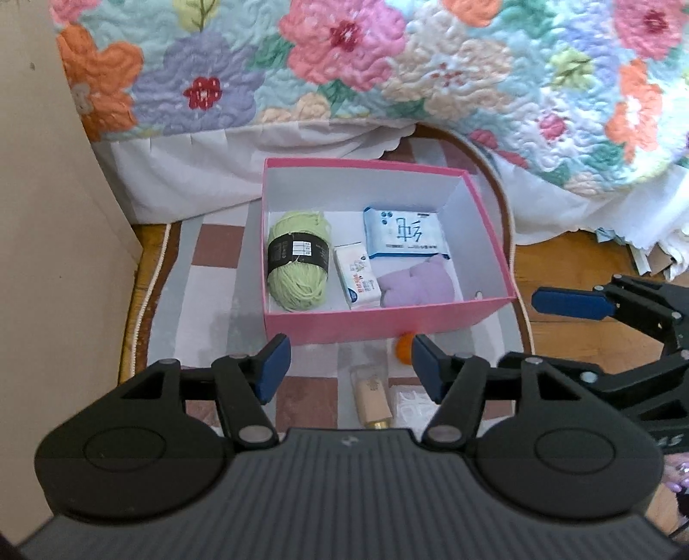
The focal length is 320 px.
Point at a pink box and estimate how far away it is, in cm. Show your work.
Pixel: (336, 187)
Edge pixels: (385, 161), (390, 337)
Size in pixels = sqrt((390 - 385)**2 + (337 - 161)**2) = 176 px
Actual size ~ 22.2 cm
Depth = focal length * actual size / size in pixels = 320 * 22.2 / 176 = 40.4 cm
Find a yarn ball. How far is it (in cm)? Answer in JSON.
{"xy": [295, 284], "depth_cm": 33.6}
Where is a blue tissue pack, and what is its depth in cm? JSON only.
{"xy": [393, 232], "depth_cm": 46.0}
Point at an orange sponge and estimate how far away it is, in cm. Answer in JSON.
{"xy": [400, 354], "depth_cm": 37.2}
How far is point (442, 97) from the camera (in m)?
0.352
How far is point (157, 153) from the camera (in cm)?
33.3
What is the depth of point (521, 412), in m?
0.060
